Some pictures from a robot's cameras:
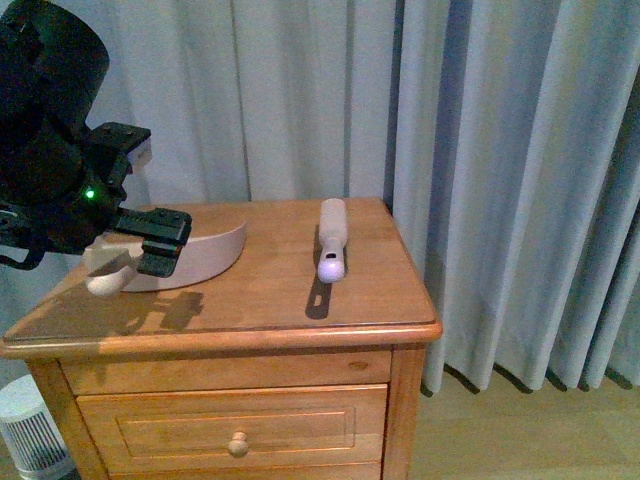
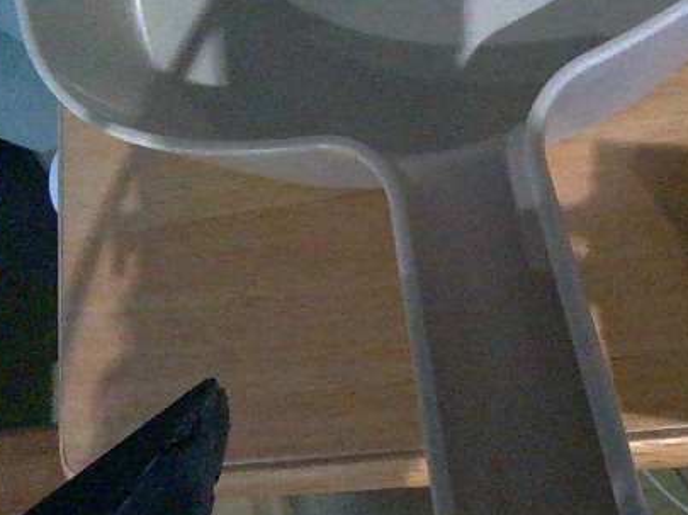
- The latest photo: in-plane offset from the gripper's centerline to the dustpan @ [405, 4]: 0.018 metres left; 0.035 metres up
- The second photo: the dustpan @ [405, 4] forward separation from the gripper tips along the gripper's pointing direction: 0.143 metres
